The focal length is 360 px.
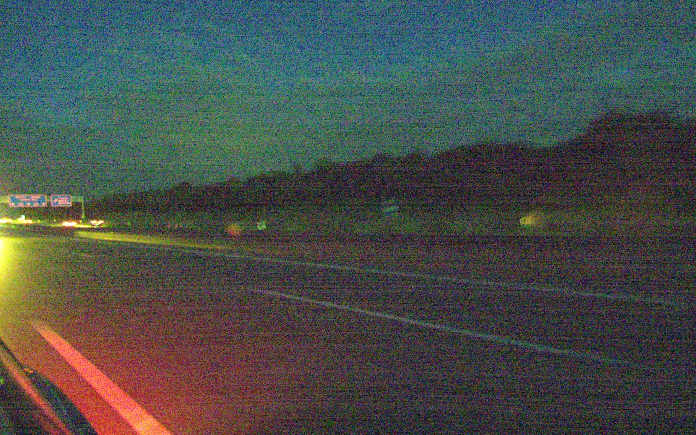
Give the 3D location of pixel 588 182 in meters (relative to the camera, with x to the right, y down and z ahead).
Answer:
(20.05, -2.68, 29.49)

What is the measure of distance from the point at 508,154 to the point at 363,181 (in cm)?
1720

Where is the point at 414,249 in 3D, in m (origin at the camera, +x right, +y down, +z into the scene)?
(2.20, 1.00, 11.12)

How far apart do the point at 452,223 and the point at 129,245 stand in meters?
24.8

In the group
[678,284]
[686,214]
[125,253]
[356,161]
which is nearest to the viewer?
[678,284]

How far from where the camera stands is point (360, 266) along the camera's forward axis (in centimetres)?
1089

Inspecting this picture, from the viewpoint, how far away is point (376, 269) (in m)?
10.0

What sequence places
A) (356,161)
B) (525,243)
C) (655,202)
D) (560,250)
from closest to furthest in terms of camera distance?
(560,250) < (525,243) < (655,202) < (356,161)

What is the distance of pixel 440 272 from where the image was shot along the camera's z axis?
9497mm

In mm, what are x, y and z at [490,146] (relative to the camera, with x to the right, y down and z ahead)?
(14681, -6720, 35837)

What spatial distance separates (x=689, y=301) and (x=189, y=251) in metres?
17.6

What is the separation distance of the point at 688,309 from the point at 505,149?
3186cm

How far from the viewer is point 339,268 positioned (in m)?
10.6

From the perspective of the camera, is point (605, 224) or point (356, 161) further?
point (356, 161)

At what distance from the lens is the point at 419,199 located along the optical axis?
38.3 metres

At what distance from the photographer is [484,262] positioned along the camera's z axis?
962 cm

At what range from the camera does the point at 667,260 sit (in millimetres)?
7302

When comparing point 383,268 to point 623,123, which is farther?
point 623,123

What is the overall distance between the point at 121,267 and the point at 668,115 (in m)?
40.6

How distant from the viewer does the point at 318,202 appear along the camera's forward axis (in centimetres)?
4909

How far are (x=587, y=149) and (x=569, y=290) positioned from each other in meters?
29.7

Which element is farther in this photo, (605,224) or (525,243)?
(605,224)

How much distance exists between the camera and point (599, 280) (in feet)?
25.8
